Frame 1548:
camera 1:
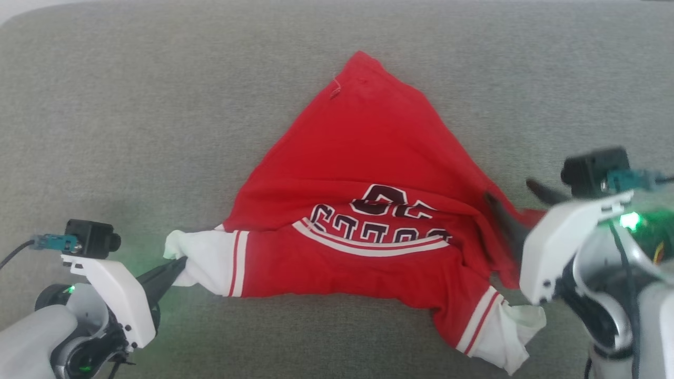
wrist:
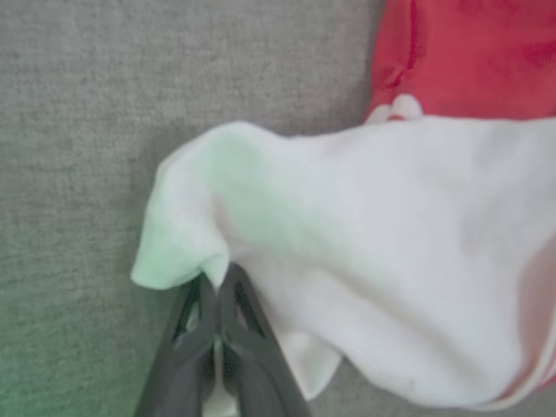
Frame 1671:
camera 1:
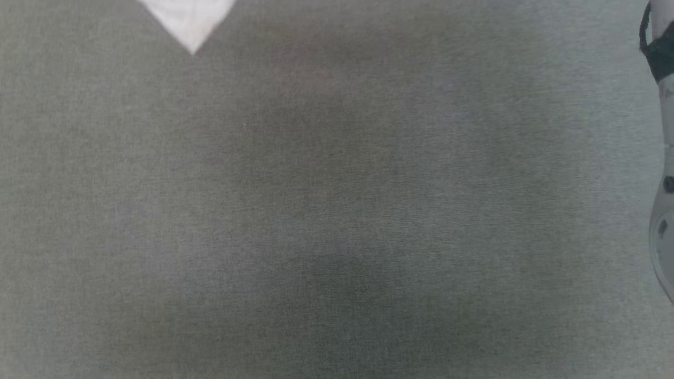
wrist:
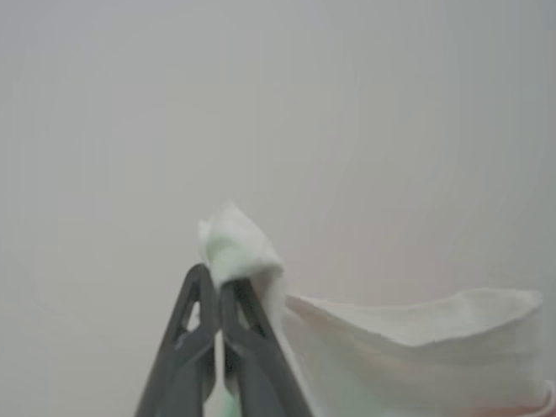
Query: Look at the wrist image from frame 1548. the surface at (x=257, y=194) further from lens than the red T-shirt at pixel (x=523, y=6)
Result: Nope
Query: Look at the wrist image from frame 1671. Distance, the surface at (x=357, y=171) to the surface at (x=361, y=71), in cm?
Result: 7.4 centimeters
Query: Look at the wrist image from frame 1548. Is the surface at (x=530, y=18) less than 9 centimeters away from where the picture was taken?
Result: Nope
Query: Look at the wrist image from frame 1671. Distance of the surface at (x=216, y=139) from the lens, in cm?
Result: 30.2 centimeters
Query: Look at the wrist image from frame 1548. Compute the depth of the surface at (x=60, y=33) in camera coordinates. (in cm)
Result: 8.0 centimeters
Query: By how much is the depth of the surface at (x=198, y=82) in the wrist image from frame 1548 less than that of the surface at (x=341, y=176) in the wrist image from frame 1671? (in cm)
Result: 22.7 centimeters
